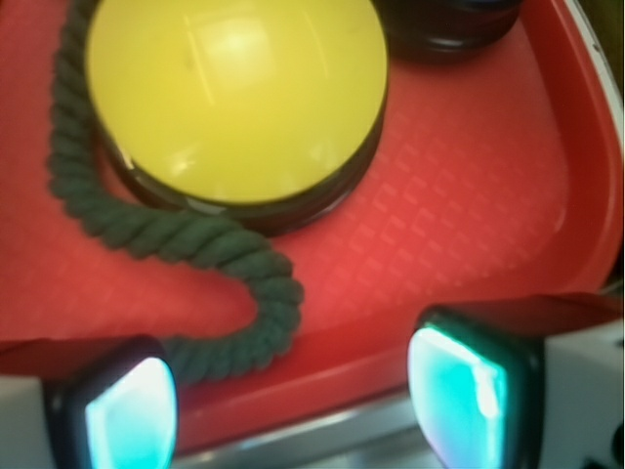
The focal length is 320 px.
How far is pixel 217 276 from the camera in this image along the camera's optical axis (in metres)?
0.10

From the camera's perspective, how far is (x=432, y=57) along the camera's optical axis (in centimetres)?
10.7

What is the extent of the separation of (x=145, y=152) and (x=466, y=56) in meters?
0.11

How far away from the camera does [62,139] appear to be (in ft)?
0.28

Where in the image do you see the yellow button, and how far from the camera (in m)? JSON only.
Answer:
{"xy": [235, 92], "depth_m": 0.071}

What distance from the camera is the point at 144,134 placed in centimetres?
6.9

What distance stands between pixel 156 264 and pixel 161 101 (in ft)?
0.17

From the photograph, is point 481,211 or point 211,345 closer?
point 211,345

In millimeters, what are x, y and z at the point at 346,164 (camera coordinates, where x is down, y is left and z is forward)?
(-18, -12, 78)

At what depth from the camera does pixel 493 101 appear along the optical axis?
0.12m

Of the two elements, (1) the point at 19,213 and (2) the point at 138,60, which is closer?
(2) the point at 138,60

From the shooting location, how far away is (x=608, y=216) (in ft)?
0.35

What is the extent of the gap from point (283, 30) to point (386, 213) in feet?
0.21

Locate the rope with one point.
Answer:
(195,239)

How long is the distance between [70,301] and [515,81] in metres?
0.18

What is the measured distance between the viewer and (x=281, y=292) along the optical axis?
79mm

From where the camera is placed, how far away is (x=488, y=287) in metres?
0.11

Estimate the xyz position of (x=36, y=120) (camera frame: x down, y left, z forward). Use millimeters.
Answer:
(-39, 86, 98)

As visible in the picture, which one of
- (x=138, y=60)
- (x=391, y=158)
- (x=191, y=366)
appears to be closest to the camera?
(x=138, y=60)
